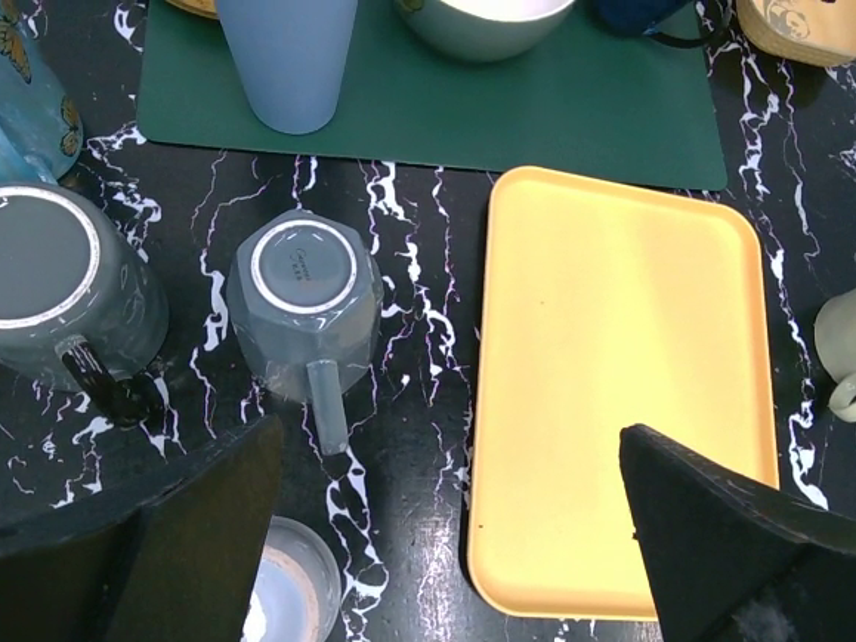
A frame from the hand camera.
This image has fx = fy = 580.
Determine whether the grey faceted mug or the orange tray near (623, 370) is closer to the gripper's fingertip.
the grey faceted mug
